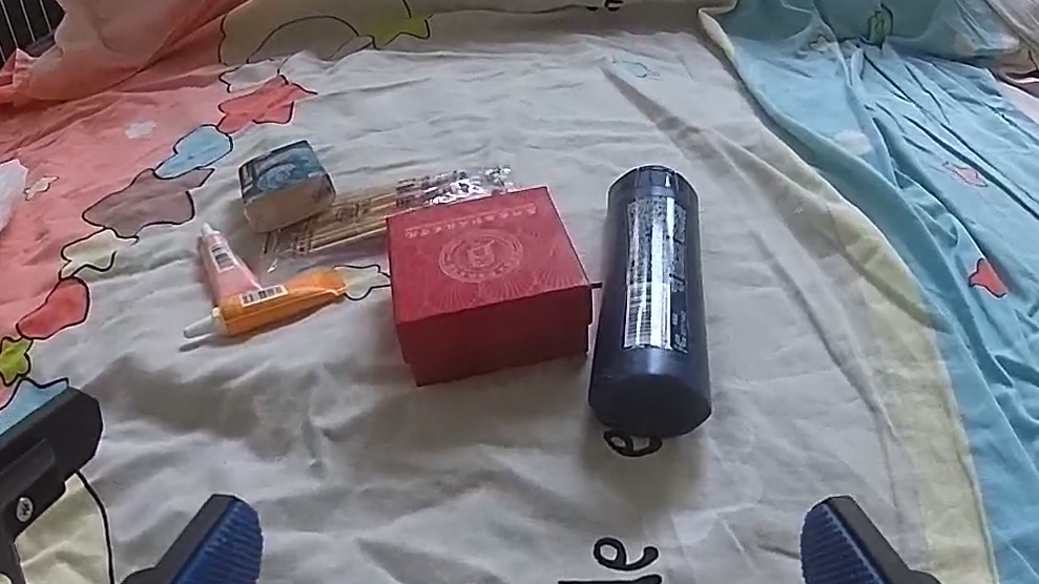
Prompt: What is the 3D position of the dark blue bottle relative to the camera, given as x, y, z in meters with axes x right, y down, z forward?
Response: 0.038, 0.020, 0.207

